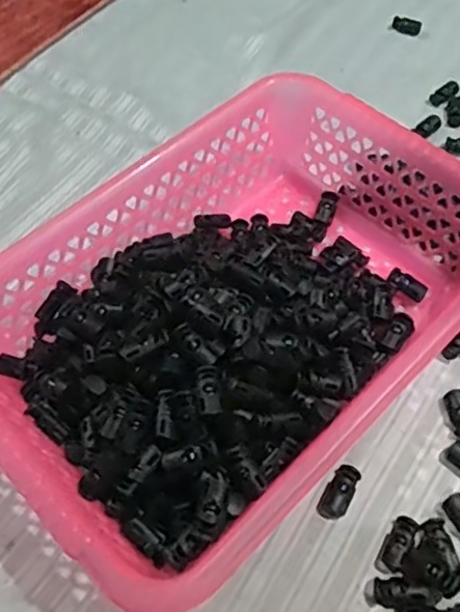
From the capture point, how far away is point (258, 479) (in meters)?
0.318

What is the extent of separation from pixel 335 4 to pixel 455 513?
48.9 centimetres

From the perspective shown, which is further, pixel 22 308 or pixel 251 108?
pixel 251 108

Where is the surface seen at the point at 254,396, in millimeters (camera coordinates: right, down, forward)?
(13, 46, 329)

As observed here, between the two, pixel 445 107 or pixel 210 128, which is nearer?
pixel 210 128

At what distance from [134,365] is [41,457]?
64 millimetres

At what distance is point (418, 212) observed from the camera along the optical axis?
0.420 m

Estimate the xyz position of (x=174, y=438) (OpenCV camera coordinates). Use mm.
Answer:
(-27, 64, 320)

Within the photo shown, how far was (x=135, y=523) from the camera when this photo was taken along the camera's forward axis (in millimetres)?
315

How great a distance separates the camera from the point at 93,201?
39.3 centimetres

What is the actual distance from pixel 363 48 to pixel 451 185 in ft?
0.814

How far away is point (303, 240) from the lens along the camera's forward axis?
1.467ft

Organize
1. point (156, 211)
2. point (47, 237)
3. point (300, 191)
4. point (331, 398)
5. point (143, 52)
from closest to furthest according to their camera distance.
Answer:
point (331, 398)
point (47, 237)
point (156, 211)
point (300, 191)
point (143, 52)

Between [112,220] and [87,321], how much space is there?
7.5 cm

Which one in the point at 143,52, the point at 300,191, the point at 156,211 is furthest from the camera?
the point at 143,52

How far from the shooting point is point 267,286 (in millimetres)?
377

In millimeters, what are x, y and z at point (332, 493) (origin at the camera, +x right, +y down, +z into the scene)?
(57, 103, 361)

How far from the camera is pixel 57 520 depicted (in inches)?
11.76

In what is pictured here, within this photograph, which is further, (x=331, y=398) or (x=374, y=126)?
(x=374, y=126)

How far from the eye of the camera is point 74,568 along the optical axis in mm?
359

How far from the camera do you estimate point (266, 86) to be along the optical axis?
1.406 ft

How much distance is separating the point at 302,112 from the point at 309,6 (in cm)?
22.9

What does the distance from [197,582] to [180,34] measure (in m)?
0.486
